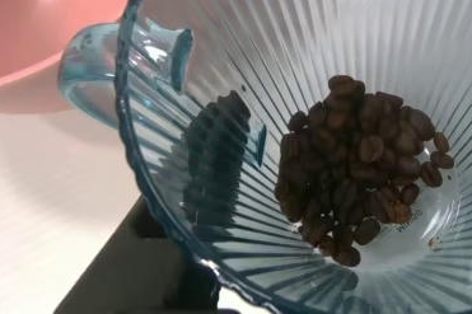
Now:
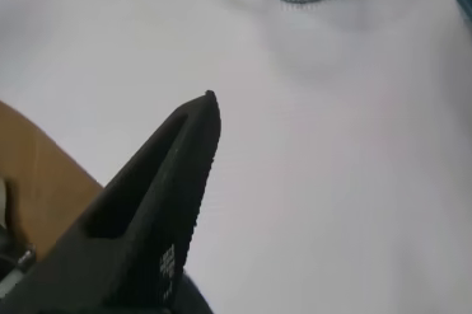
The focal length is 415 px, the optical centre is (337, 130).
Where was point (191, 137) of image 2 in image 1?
on the gripper
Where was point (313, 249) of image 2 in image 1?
out of view
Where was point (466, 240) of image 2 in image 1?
out of view
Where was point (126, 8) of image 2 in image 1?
out of view
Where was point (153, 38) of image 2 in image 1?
out of view
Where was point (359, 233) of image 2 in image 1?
out of view
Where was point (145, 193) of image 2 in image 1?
on the gripper
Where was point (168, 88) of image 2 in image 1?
out of view
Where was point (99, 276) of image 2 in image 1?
on the gripper
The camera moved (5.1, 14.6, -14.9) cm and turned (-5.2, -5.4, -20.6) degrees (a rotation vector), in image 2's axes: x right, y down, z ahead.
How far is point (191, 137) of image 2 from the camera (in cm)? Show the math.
Same point in image 1: it moves with the camera, so can't triangulate
Depth ≈ 10.1 cm
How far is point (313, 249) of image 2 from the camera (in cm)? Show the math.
Same point in image 1: out of view, so can't triangulate
Depth ≈ 27.7 cm
